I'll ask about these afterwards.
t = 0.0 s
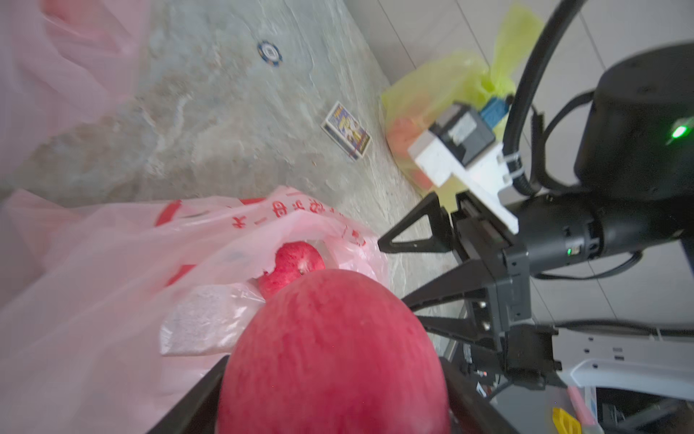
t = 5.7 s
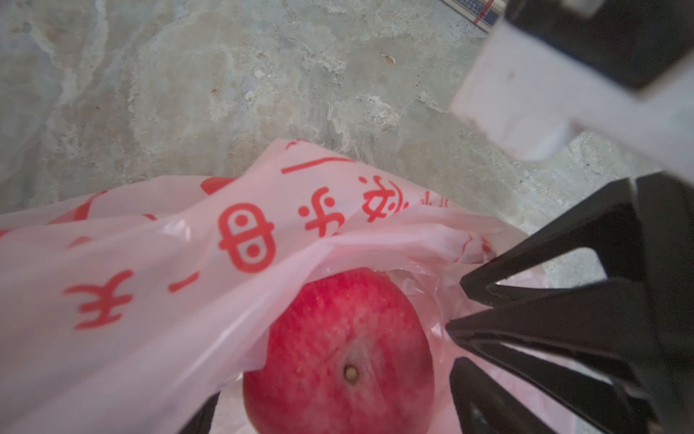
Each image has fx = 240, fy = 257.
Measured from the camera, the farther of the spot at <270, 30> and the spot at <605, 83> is the spot at <270, 30>.
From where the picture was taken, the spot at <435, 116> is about 168 mm away.
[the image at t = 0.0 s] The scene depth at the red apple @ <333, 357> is 65 mm.
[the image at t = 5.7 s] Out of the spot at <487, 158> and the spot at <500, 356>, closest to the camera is the spot at <500, 356>.
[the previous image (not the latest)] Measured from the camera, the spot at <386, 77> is 573 mm away.
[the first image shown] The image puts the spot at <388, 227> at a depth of 439 mm.
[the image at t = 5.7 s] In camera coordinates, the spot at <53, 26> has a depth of 131 mm.
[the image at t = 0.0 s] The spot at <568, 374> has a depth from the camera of 352 mm.
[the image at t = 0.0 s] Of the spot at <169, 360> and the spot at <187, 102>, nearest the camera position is the spot at <169, 360>.
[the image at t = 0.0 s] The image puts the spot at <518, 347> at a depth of 399 mm.
